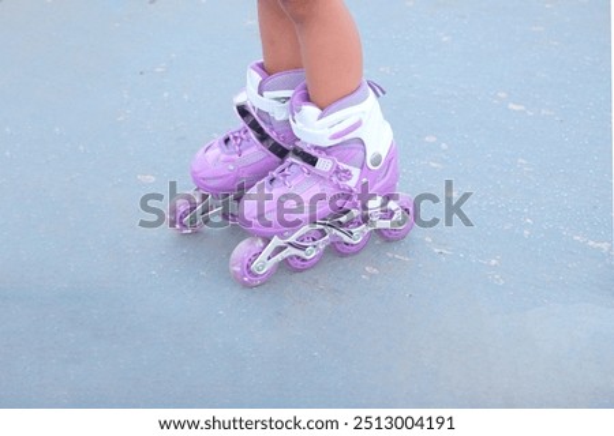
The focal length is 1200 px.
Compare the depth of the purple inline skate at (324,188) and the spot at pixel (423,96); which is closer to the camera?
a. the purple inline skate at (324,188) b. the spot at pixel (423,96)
a
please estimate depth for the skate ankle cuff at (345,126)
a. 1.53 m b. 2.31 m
a
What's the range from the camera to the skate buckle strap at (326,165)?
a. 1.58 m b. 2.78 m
a
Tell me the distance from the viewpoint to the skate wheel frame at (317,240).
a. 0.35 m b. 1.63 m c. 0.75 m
b
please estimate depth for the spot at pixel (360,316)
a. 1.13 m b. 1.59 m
b
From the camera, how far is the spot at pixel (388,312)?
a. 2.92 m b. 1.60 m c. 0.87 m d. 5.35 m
b
